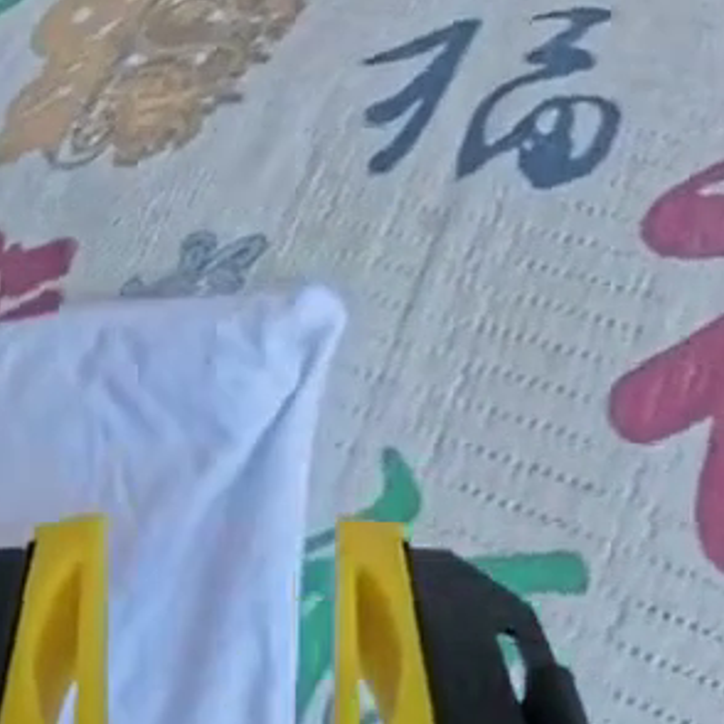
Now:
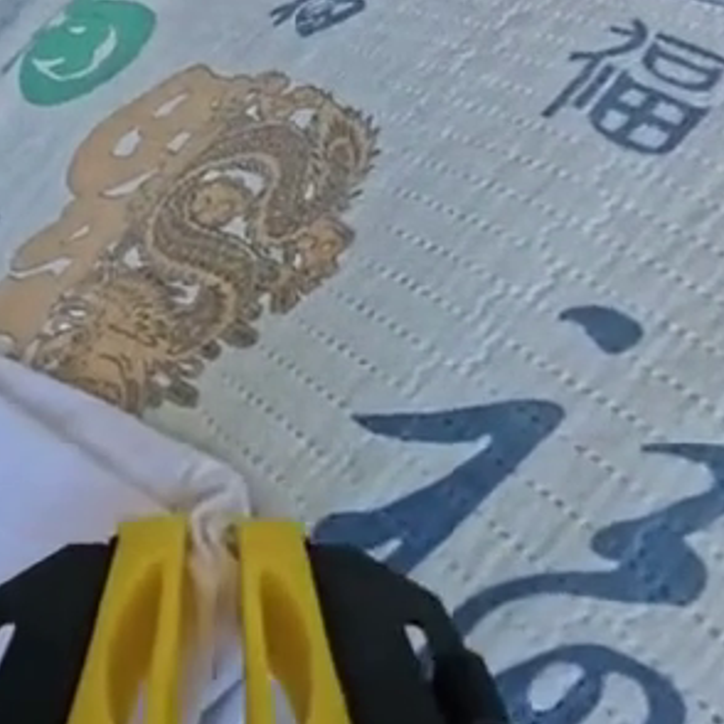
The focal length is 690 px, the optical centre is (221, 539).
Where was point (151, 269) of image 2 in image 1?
[156, 58]
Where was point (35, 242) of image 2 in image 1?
[24, 94]
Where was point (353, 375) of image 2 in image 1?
[347, 48]
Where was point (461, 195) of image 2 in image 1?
out of view
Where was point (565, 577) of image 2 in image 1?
[524, 80]
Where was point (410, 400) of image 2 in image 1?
[390, 45]
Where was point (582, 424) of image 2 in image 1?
[494, 23]
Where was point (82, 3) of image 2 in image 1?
out of view
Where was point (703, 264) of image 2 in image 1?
out of view
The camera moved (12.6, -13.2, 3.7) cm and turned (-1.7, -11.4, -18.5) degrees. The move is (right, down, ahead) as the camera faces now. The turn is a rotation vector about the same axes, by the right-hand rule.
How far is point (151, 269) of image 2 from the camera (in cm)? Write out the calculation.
Match in image 1: (156, 58)
Lens distortion: too large to triangulate
Depth by eye ≈ 23.6 cm
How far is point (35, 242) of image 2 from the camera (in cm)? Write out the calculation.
Match in image 1: (24, 94)
Lens distortion: too large to triangulate
Depth by eye ≈ 28.7 cm
